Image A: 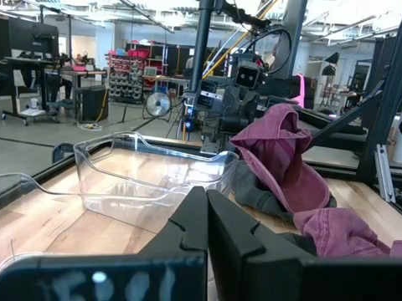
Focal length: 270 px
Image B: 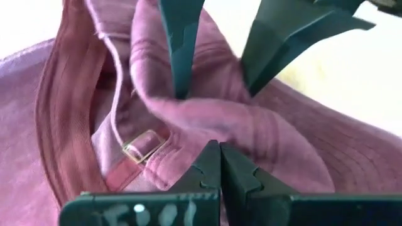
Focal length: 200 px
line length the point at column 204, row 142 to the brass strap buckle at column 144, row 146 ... 0.04m
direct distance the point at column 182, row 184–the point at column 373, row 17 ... 0.23m
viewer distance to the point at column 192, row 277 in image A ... 0.04m
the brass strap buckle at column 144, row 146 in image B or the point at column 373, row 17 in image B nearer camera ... the brass strap buckle at column 144, row 146 in image B
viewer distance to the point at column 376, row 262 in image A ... 0.04m
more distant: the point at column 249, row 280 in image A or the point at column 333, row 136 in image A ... the point at column 333, row 136 in image A
